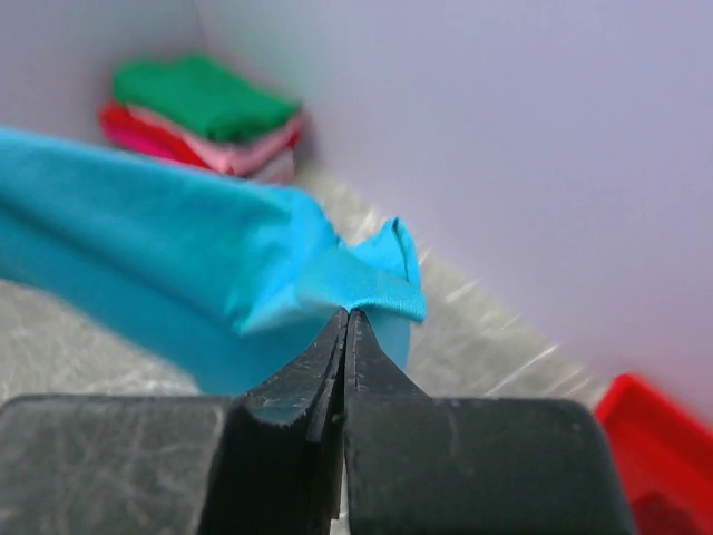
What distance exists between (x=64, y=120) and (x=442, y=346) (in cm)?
72.6

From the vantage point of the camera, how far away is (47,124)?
0.715 meters

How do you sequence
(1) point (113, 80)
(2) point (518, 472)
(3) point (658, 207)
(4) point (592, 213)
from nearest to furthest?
(2) point (518, 472) → (3) point (658, 207) → (4) point (592, 213) → (1) point (113, 80)

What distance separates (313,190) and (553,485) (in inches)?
30.68

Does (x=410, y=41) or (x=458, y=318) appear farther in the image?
(x=458, y=318)

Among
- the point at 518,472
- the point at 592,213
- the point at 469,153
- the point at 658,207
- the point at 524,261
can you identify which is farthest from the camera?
the point at 524,261

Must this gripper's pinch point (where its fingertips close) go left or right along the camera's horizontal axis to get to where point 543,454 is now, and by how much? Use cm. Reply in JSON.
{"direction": "right", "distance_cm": 1.8}

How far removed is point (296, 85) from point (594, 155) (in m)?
0.481

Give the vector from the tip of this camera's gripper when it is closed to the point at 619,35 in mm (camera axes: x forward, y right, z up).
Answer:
(197, 209, 202)

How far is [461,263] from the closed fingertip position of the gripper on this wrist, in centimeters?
56.7

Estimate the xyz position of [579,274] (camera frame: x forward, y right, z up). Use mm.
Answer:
(534, 263, -12)

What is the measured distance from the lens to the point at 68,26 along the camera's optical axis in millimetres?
656

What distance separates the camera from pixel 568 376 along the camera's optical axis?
2.065 ft

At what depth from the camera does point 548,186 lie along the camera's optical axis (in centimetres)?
48.7

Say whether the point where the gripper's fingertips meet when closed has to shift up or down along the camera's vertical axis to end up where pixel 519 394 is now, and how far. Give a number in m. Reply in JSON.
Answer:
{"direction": "down", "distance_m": 0.163}

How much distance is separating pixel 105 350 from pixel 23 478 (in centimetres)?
70.0

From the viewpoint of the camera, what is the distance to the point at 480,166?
0.541m

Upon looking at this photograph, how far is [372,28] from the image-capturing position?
0.526 metres

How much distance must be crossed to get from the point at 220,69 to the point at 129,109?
17.0 cm

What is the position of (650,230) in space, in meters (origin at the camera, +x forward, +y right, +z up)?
(0.432, 0.283, 0.035)

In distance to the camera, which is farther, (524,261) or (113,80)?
(113,80)

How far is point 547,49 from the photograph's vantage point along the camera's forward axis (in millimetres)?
394

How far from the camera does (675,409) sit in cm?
53.3

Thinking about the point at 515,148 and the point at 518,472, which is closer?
the point at 518,472

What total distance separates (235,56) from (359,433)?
0.886m

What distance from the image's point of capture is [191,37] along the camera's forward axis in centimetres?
81.2

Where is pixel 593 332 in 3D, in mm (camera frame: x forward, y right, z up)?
(580, 304, -90)
